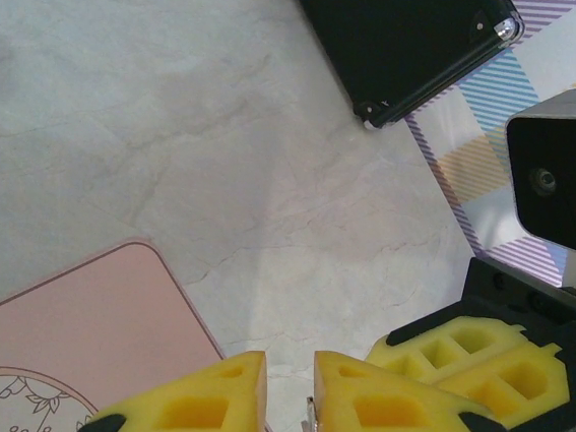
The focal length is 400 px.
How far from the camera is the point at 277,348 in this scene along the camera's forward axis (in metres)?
0.349

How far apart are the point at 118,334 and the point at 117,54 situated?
0.901 feet

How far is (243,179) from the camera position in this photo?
39.8cm

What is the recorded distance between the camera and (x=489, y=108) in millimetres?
622

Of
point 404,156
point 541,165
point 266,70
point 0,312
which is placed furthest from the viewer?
point 404,156

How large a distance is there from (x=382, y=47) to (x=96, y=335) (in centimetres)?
46.0

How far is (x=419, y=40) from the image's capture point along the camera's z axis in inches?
18.30

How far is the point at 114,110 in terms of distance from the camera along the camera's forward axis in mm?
340

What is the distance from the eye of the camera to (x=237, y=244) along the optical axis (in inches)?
14.36

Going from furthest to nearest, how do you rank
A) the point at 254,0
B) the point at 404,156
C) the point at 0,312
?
the point at 404,156 > the point at 254,0 > the point at 0,312

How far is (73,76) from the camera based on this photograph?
329 millimetres

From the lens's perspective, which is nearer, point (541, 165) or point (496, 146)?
point (541, 165)

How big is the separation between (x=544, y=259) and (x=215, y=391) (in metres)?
0.688

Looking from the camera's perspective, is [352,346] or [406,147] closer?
[352,346]

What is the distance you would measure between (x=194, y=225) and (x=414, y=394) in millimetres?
296

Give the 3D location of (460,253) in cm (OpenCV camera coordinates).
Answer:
(26.1, 5.7, 60.0)

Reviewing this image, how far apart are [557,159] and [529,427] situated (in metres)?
0.071

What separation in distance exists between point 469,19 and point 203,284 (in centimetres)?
38.3

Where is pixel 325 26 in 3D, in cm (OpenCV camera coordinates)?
(5.2, -26.0, 54.9)

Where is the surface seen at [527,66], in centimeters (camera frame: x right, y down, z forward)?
(34.5, -21.5, 57.2)

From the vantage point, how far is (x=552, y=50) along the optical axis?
54.9cm

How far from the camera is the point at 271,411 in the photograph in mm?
323
